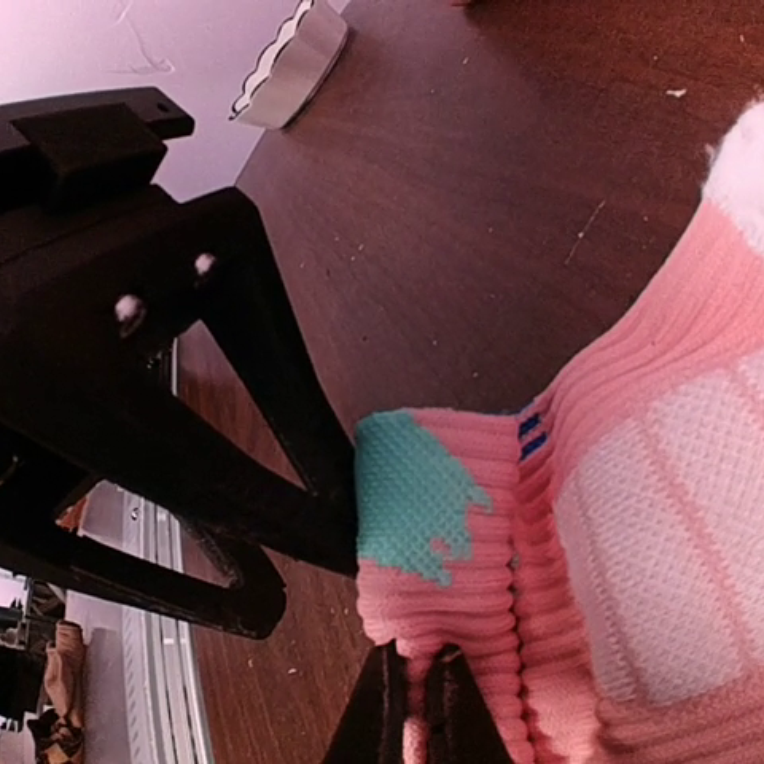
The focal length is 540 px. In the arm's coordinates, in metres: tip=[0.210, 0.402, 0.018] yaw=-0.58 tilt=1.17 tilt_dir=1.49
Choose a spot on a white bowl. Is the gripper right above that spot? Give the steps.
White bowl: pixel (296, 62)
Going straight down, the gripper lands at: (481, 665)
Offset right in the image: about -0.120 m
Offset up in the image: about 0.400 m
Image right, in the arm's axes = (cos(yaw), sin(yaw)) = (cos(-0.58), sin(-0.58)) = (0.836, -0.548)
Image up, in the arm's axes = (-sin(yaw), cos(yaw)) = (0.548, 0.836)
Move = offset right * image right + offset up * image up = -0.120 * (0.836, -0.548) + 0.400 * (0.548, 0.836) = (0.119, 0.400) m
Target = tip + move = (0.210, 0.402) + (0.119, 0.400) = (0.329, 0.802) m
Length of the move = sqrt(0.119^2 + 0.400^2) = 0.417 m
Lined up (within 0.02 m)? 0.417 >= 0.02, so no
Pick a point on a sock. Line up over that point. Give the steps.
Sock: pixel (658, 556)
Going straight down, the gripper lands at: (481, 665)
Offset right in the image: about 0.050 m
Offset up in the image: about 0.011 m
Image right, in the arm's axes = (cos(yaw), sin(yaw)) = (cos(-0.58), sin(-0.58)) = (0.836, -0.548)
Image up, in the arm's axes = (-sin(yaw), cos(yaw)) = (0.548, 0.836)
Move = offset right * image right + offset up * image up = 0.050 * (0.836, -0.548) + 0.011 * (0.548, 0.836) = (0.048, -0.018) m
Target = tip + move = (0.210, 0.402) + (0.048, -0.018) = (0.258, 0.384) m
Length of the move = sqrt(0.048^2 + (-0.018)^2) = 0.051 m
Lined up to begin with (within 0.02 m)? 0.051 >= 0.02, so no
